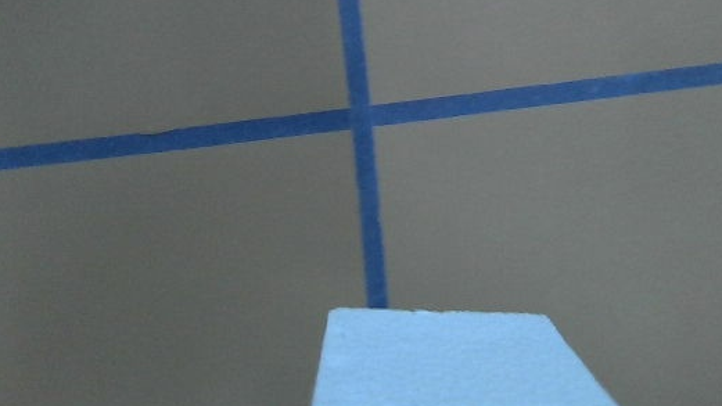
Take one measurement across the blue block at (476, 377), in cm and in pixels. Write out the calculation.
Physical size ≈ 5.3 cm
Opposite edges: (318, 377), (592, 377)
Size in pixels = 592 - 318 = 274 px
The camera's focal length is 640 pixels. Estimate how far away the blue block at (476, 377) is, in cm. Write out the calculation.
Distance from the camera = focal length · physical size / size in pixels = 640 · 5.3 / 274 = 12.4 cm
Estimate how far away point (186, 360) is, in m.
0.296
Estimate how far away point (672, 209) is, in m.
0.295
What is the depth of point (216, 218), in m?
0.296
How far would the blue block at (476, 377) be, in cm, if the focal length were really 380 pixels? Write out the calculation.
Distance from the camera = focal length · physical size / size in pixels = 380 · 5.3 / 274 = 7.4 cm
